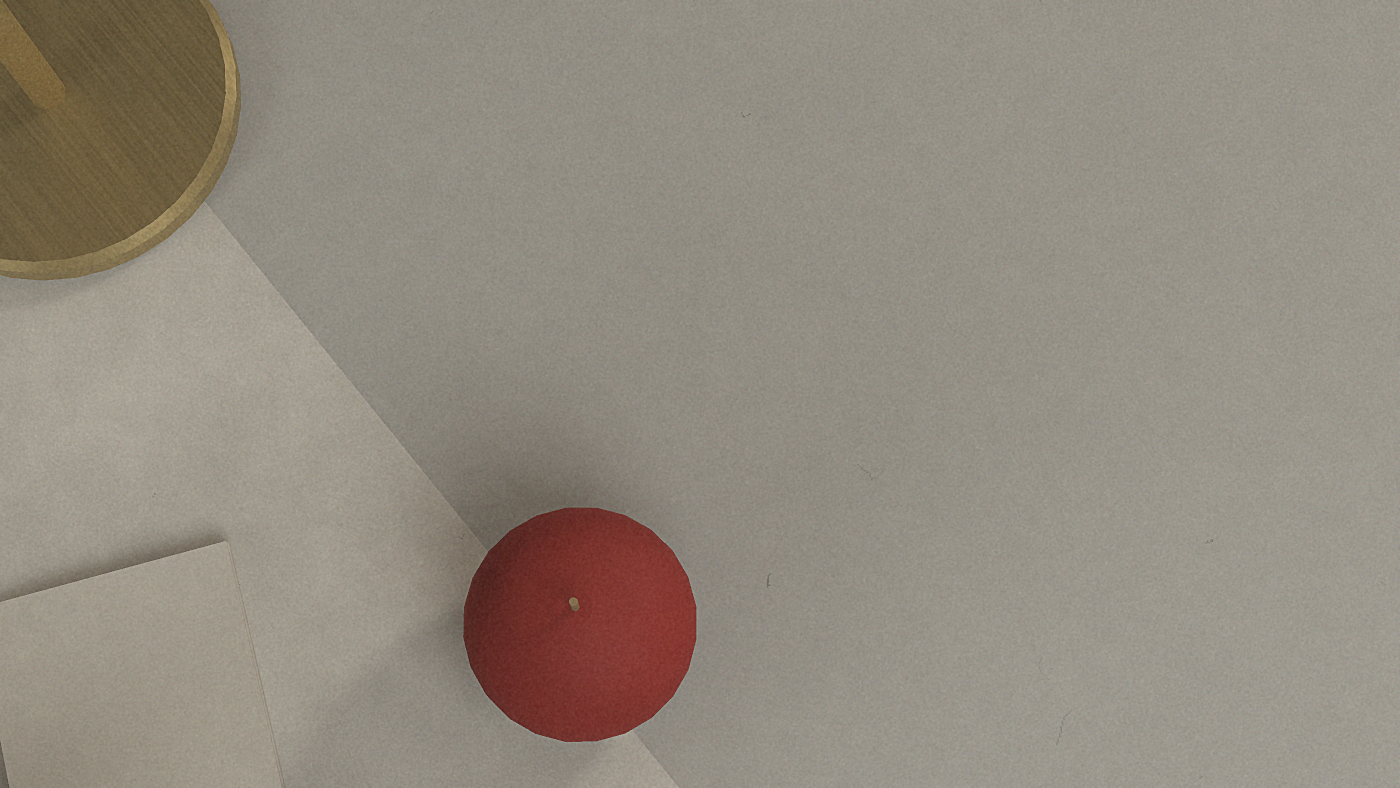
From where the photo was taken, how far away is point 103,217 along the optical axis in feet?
2.309

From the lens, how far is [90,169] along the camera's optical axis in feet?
2.323

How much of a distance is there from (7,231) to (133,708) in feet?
0.547

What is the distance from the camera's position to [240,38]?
2.415 ft

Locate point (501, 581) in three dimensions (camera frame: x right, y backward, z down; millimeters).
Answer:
(-59, -627, 56)

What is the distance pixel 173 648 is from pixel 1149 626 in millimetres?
316

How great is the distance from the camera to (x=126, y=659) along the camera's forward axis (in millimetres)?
672

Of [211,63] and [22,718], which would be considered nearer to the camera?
[22,718]

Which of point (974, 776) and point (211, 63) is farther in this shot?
point (211, 63)

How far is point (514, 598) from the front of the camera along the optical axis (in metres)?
0.623

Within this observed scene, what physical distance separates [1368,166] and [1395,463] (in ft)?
0.346

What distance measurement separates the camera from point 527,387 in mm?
705

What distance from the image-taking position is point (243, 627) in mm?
674

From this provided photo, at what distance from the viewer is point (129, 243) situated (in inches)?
27.68

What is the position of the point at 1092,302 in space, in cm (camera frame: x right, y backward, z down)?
(13.4, -71.3, -3.1)

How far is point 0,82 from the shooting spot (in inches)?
28.18

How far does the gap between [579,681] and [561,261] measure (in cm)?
16.3

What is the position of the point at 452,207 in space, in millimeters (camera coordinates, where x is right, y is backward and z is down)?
(-85, -721, -64)

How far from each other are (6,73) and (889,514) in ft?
1.102

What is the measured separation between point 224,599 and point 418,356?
103mm

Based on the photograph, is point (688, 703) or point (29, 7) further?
point (29, 7)
